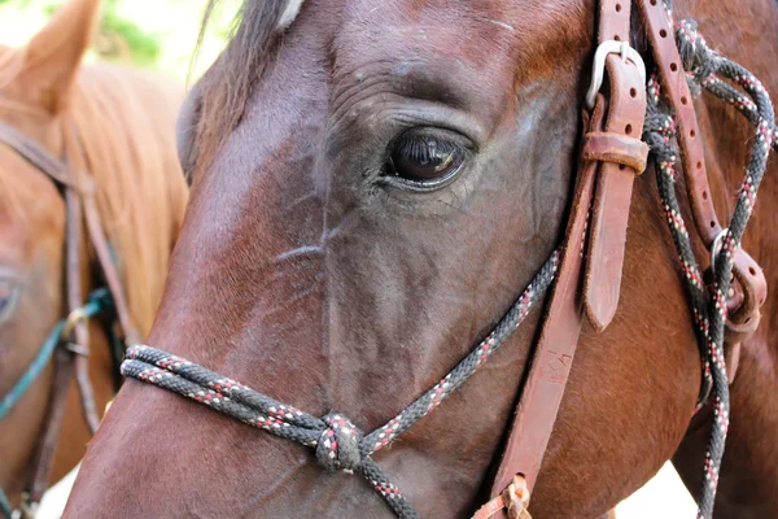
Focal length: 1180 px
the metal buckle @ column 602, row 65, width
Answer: I'd estimate 0.033 metres.
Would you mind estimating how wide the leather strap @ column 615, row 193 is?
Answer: 0.018 metres wide.
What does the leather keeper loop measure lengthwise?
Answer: My estimate is 0.034 metres.
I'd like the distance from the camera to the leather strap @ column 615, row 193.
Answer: It's about 0.609 metres away.
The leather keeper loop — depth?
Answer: The leather keeper loop sits about 0.602 metres away.
